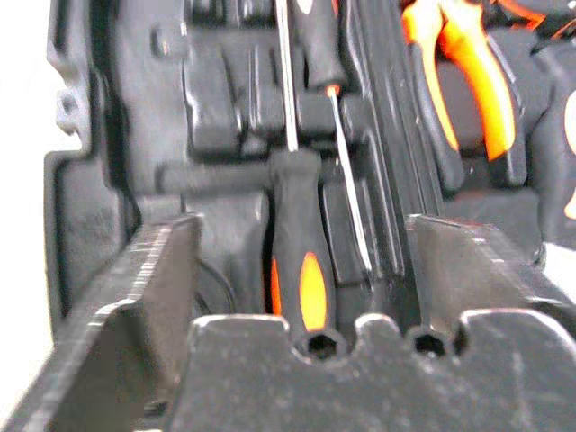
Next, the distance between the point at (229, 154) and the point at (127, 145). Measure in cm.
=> My estimate is 4.6 cm.
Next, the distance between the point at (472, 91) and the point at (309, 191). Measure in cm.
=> My estimate is 10.7 cm.
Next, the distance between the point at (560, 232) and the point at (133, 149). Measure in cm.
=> My estimate is 19.5 cm.
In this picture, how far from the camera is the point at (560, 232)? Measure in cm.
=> Around 16.0 cm.
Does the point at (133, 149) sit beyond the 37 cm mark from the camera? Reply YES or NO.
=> NO
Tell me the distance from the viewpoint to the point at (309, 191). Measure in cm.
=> 15.3 cm or so.
